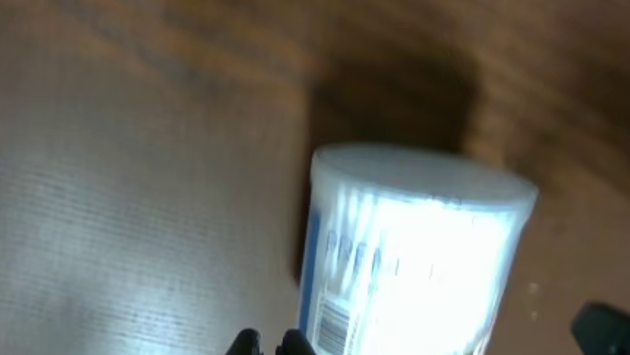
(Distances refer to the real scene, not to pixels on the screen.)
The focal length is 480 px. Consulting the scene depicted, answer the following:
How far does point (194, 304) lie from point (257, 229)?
46mm

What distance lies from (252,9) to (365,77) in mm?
56

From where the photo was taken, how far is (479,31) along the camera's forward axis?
222mm

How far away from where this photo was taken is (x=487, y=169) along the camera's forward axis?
232mm

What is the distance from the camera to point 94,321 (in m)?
0.204

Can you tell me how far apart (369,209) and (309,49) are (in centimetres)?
7.5

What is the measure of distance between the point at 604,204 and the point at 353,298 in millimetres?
168

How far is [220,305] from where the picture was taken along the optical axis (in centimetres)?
21.9

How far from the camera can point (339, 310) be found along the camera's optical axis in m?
0.181

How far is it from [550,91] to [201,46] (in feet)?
0.545

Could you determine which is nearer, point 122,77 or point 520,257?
point 122,77

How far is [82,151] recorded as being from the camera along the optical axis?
0.185m

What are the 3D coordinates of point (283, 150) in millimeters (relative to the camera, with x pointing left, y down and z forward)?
(14, -12, 209)

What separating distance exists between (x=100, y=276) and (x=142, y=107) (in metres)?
0.077

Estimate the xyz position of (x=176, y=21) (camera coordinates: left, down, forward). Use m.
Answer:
(0.055, -0.061, 0.183)

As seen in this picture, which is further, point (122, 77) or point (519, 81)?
point (519, 81)

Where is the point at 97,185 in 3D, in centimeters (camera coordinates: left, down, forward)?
(9.1, 0.3, 18.9)

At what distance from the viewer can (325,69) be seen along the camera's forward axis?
0.206 m

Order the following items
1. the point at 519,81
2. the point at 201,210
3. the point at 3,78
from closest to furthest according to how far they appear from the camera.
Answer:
the point at 3,78 < the point at 201,210 < the point at 519,81

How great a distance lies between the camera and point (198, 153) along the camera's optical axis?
0.199 meters

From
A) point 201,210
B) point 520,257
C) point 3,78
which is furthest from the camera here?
point 520,257

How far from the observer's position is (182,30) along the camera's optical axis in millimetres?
185

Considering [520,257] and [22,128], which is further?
[520,257]
